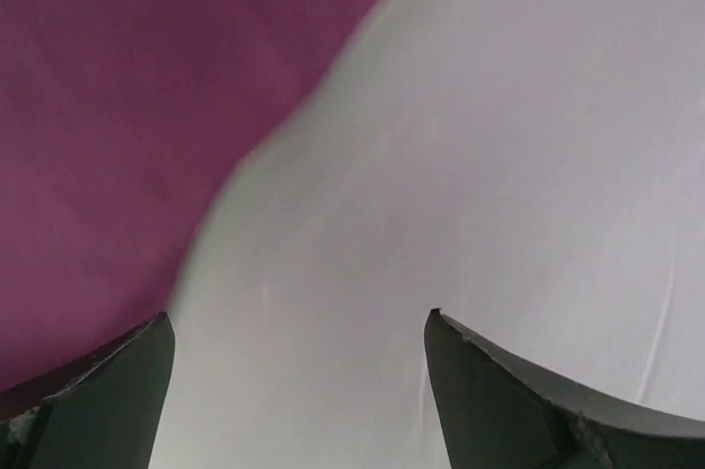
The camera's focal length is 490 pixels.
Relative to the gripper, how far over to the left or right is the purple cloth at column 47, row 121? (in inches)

It's 4.5 inches to the left.

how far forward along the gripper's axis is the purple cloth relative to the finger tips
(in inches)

That'd be 4.3 inches.

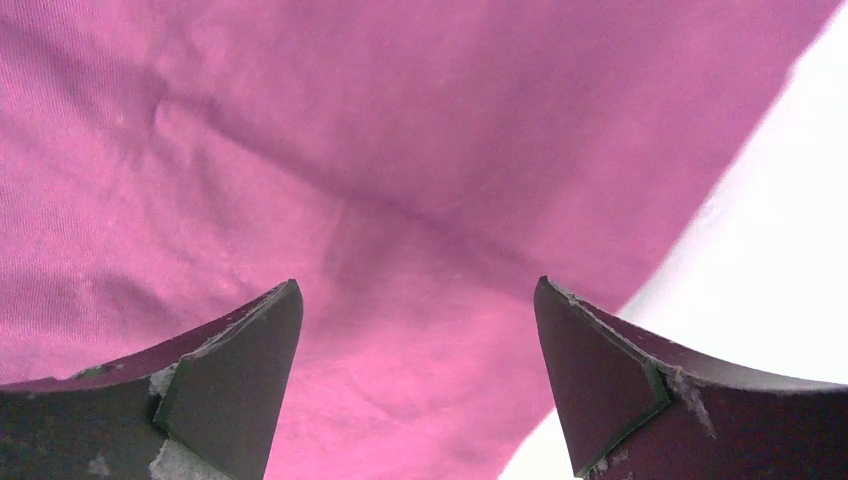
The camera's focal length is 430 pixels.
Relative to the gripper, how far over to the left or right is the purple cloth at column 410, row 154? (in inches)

It's 0.1 inches to the left.

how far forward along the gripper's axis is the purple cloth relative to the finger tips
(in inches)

That'd be 2.1 inches.

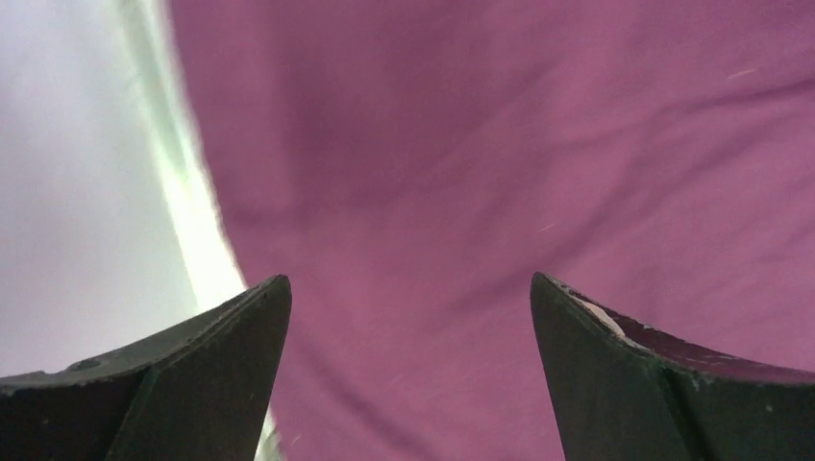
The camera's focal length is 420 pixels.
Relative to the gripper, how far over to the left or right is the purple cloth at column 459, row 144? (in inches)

It's 1.2 inches to the right.

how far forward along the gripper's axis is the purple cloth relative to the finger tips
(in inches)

That'd be 4.8 inches.

